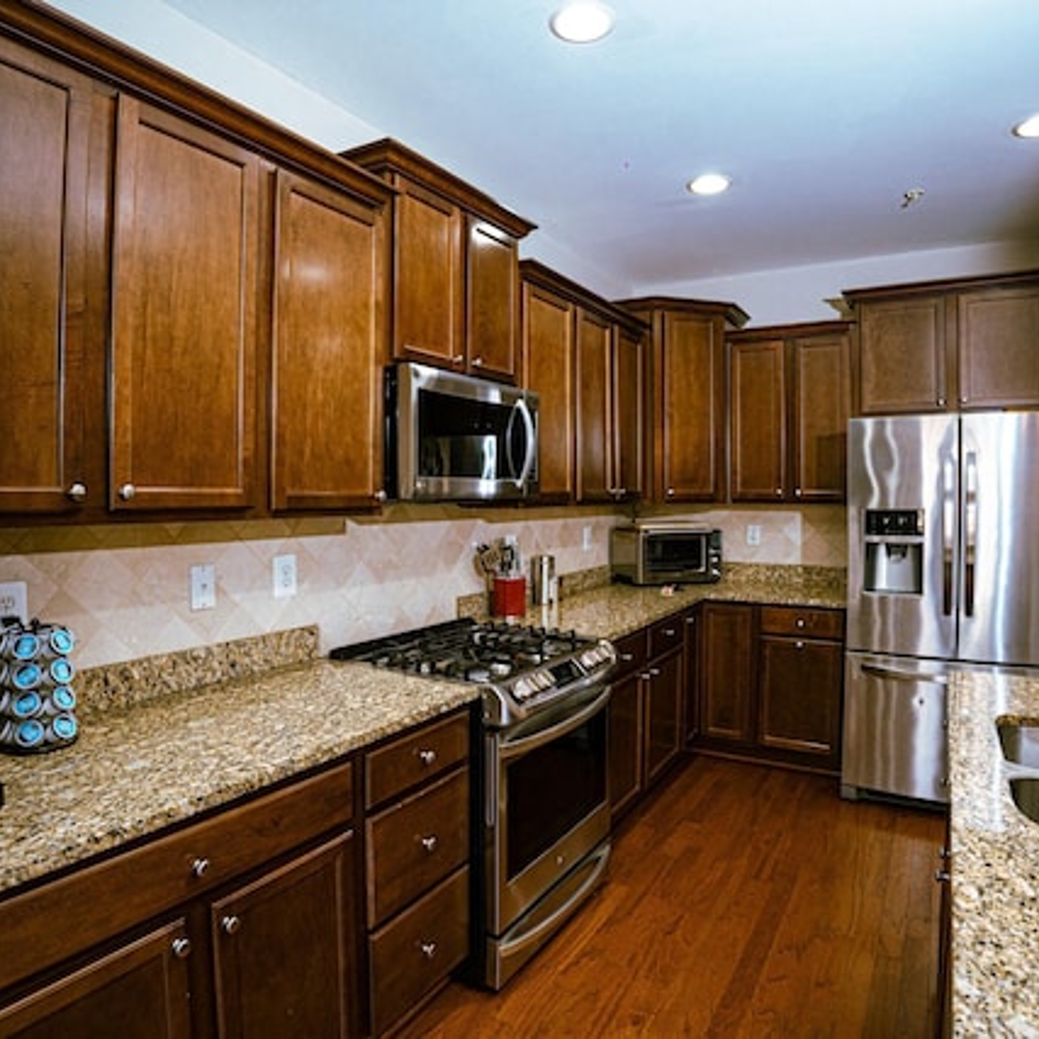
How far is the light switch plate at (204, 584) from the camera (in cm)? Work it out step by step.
Edge pixels: (203, 564), (202, 610)
Real span ≈ 13.1 cm
Span in pixels = √((203 - 202)² + (610 - 564)²) = 46 px
Focal length ≈ 730 px
Distance from the camera = focal length · real span / span in pixels = 730 · 13.1 / 46 = 207.9 cm
